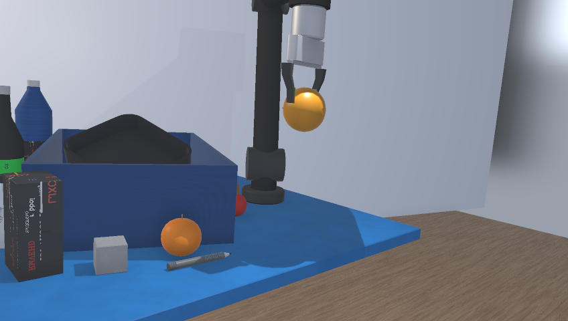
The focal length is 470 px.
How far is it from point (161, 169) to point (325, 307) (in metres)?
2.04

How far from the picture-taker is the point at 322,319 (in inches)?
101.17

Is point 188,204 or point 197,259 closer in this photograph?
point 197,259

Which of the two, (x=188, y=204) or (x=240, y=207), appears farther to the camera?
(x=240, y=207)

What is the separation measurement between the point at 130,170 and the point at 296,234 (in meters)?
0.41

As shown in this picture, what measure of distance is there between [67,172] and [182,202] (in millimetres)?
222

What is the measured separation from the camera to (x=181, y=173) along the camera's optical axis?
3.081 ft

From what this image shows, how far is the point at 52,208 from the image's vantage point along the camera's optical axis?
0.77 meters

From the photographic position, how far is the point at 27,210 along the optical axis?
741 mm

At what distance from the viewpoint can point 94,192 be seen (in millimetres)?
890

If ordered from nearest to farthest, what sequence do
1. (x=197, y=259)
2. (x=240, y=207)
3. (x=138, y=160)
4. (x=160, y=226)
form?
(x=197, y=259) → (x=160, y=226) → (x=138, y=160) → (x=240, y=207)

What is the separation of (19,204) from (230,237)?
1.356 feet

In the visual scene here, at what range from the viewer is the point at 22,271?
75.0 cm

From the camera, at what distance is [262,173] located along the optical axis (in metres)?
1.34

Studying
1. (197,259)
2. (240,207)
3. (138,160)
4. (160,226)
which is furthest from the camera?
(240,207)

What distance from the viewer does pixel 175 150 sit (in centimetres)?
111.4

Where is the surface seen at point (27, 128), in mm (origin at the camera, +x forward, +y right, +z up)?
(1203, -663, 84)

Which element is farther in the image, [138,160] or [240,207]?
[240,207]

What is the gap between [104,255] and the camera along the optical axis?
794 mm

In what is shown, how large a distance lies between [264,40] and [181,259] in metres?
0.74

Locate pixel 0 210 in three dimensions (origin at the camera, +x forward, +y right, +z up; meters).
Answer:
(0.873, -0.531, -0.093)

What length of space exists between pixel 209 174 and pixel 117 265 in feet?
0.84

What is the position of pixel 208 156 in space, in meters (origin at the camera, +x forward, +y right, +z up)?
(1.225, -0.198, 0.010)
